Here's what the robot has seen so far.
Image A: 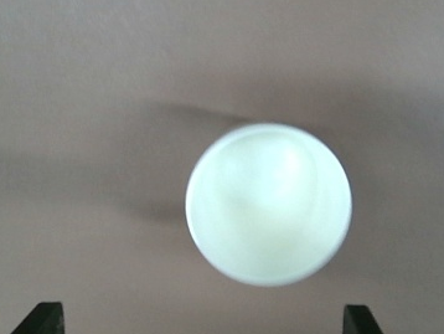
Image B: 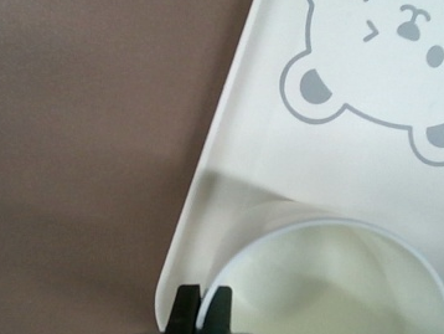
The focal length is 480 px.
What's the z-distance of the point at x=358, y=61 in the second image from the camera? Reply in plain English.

Estimated at 8.0 inches.

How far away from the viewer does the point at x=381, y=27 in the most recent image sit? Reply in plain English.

8.0 inches, roughly.

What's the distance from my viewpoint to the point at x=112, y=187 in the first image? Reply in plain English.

Estimated at 12.1 inches.

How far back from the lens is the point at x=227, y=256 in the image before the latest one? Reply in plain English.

Roughly 9.4 inches from the viewpoint.

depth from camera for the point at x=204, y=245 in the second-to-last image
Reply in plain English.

That's 9.1 inches.

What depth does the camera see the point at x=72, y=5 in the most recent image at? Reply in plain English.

Around 7.8 inches.

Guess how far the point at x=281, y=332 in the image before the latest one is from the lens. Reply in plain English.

It's about 13.1 inches away.

